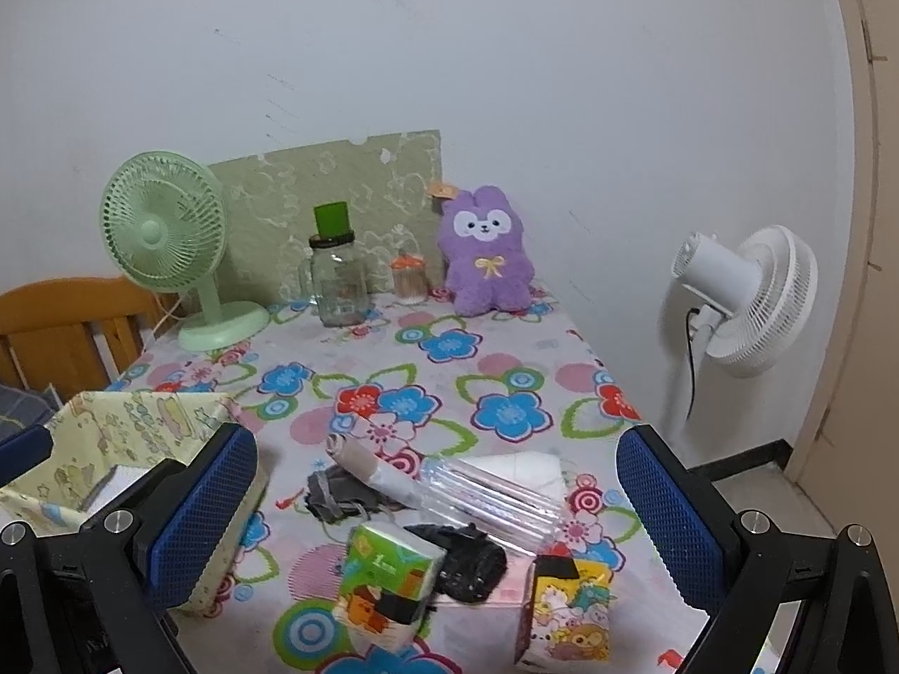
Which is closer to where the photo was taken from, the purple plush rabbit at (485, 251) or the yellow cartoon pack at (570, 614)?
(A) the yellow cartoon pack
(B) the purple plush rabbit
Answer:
(A) the yellow cartoon pack
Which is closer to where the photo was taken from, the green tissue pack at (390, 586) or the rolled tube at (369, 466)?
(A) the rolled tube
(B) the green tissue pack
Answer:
(B) the green tissue pack
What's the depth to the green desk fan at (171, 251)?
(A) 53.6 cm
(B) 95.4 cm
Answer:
(A) 53.6 cm
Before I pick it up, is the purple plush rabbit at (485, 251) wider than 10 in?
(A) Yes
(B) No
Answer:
(B) No
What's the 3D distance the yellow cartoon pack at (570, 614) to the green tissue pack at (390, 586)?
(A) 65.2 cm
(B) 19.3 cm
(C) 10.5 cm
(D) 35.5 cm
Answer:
(C) 10.5 cm
